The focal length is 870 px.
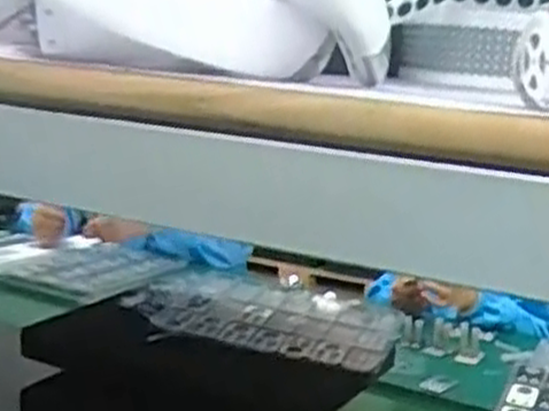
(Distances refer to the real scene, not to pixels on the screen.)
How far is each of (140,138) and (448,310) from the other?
1.36 m

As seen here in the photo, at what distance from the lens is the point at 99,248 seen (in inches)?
75.87

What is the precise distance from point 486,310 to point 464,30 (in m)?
0.81

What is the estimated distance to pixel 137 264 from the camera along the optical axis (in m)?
1.94

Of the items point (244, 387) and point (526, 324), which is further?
point (526, 324)

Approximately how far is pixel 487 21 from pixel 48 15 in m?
0.64

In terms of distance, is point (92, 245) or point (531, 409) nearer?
point (531, 409)

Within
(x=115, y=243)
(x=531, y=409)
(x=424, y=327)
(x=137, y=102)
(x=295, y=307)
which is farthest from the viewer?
(x=115, y=243)

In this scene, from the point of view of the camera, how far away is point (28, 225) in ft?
6.64

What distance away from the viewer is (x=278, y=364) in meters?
1.23

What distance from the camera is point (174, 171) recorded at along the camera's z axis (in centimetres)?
42.6

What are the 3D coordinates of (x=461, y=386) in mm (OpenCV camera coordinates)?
(297, 288, 1360)

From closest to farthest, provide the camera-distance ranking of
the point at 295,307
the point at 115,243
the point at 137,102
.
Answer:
the point at 137,102 < the point at 295,307 < the point at 115,243

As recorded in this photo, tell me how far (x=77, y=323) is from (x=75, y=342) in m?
0.03

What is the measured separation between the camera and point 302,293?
1500 mm

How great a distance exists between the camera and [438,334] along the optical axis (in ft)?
5.14

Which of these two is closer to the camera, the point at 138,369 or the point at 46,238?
the point at 138,369

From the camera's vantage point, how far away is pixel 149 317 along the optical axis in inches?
50.74

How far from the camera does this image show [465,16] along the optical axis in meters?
1.03

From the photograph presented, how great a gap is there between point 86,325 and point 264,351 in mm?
262

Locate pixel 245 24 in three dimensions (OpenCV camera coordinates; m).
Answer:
(-0.018, -0.115, 0.564)

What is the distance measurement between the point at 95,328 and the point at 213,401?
0.20 m

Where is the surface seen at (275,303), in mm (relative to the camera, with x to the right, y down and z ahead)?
(1, 156, 1382)
